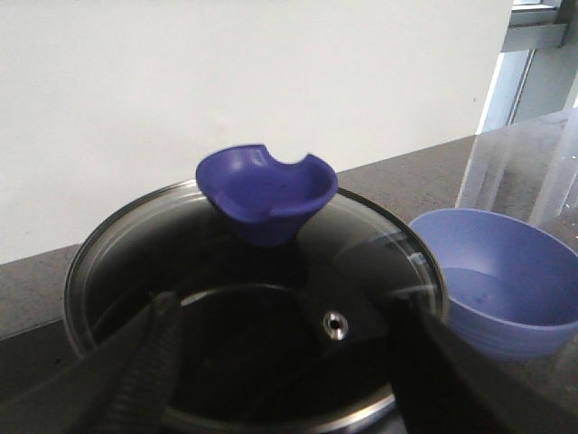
To centre the light-blue bowl at column 510, row 275 in the photo, should the light-blue bowl at column 510, row 275 be slid right or left, as seen from the camera?
left
Moving the light-blue bowl at column 510, row 275 the greatest distance sideways to touch a side border, which border, right or left, would it touch?
left
